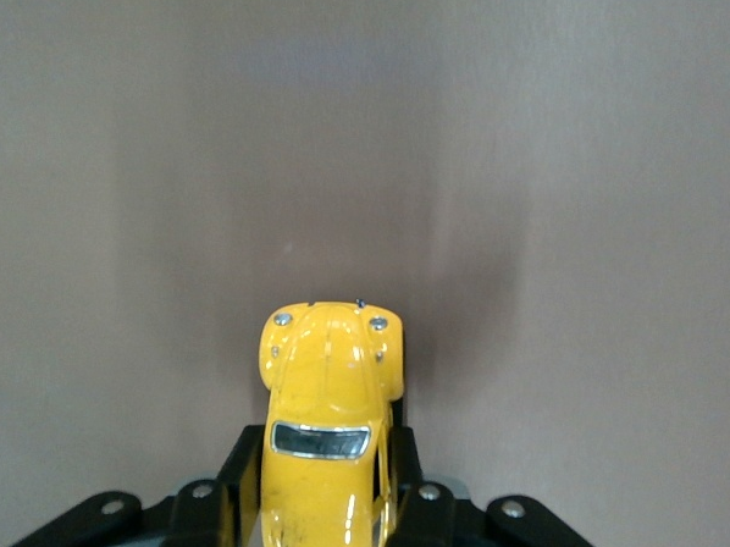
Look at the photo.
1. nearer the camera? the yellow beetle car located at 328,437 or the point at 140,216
yellow beetle car located at 328,437
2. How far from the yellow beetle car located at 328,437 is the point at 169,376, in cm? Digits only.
7.4
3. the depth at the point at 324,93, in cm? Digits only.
15.3
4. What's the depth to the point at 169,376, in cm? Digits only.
17.1
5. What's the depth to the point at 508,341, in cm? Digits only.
15.3
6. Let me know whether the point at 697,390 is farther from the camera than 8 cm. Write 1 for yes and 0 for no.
1
